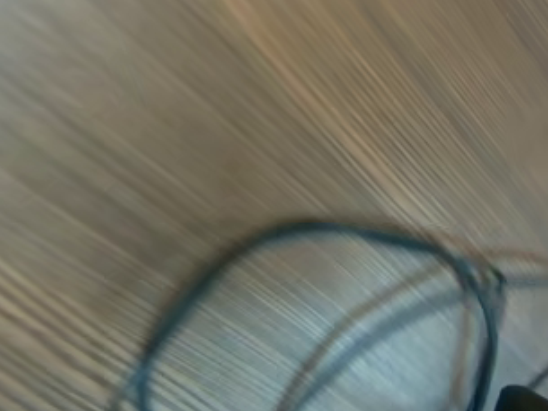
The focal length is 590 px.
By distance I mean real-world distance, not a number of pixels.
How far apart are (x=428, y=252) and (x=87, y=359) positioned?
0.170 metres

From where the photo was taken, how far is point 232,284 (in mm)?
256

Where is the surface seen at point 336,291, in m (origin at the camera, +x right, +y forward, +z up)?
(0.029, 0.280, -0.041)

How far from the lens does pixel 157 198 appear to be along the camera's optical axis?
0.232 metres

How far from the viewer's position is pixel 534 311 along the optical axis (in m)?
0.339

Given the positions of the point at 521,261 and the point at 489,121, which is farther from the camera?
the point at 521,261

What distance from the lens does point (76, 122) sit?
21.1 cm

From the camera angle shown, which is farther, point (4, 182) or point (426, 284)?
point (426, 284)

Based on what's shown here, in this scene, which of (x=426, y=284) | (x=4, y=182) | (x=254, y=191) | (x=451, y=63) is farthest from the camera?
(x=426, y=284)

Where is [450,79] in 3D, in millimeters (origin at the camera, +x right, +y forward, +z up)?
(80, 274, 58)

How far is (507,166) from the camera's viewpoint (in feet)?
0.992

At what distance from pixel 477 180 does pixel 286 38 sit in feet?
0.410

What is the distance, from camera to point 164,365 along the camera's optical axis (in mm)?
253

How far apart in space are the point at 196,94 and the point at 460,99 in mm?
128

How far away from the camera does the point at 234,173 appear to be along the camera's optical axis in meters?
0.242

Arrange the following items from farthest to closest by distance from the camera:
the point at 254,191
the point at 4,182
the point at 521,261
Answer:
the point at 521,261, the point at 254,191, the point at 4,182

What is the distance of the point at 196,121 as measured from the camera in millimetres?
230

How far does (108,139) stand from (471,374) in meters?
0.238

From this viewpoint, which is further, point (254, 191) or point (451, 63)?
point (451, 63)

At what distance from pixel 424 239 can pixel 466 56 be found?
88 mm

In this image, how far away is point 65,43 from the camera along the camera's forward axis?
203 millimetres

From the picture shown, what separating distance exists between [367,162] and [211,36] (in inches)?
3.61

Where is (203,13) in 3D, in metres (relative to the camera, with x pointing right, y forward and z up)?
(-0.027, 0.220, 0.073)
